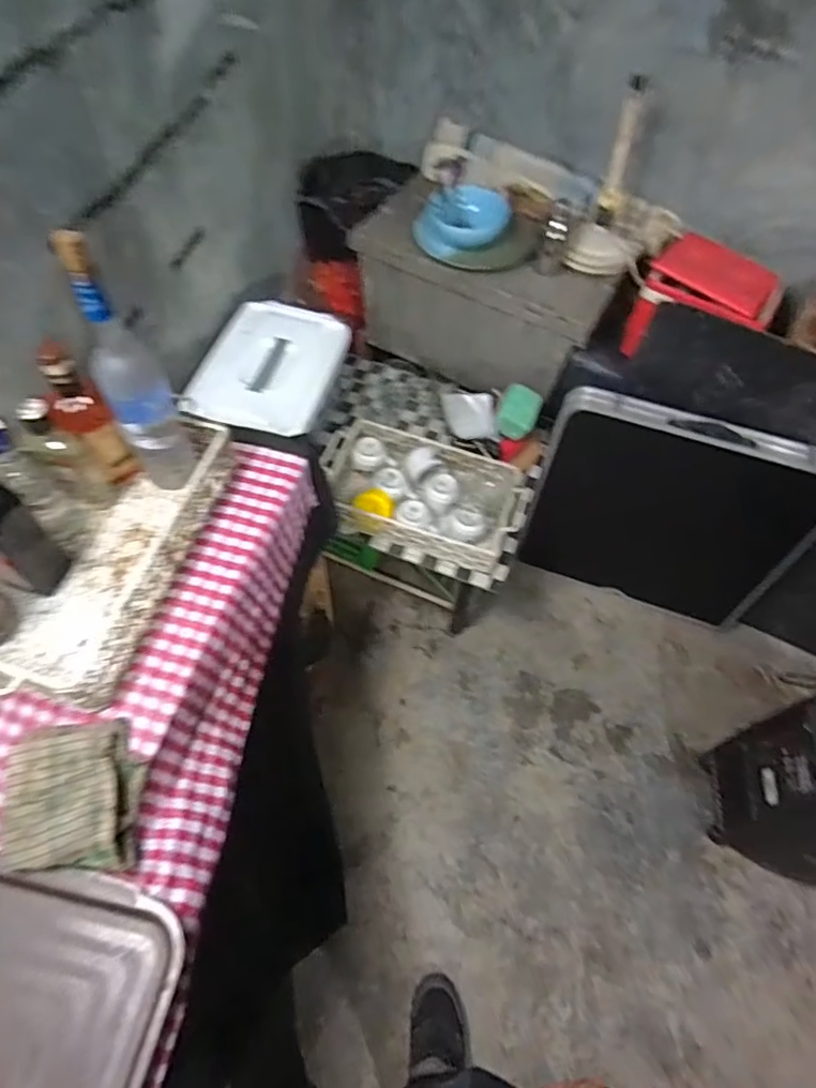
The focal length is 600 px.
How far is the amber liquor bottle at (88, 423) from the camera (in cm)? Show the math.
Edge pixels: (39, 350), (135, 476)
Actual size: about 21.0 cm
Size in pixels = sqrt((135 - 39)^2 + (476 - 350)^2) = 158 px
Depth = focal length * actual size / size in pixels = 600 * 21.0 / 158 = 79.7 cm
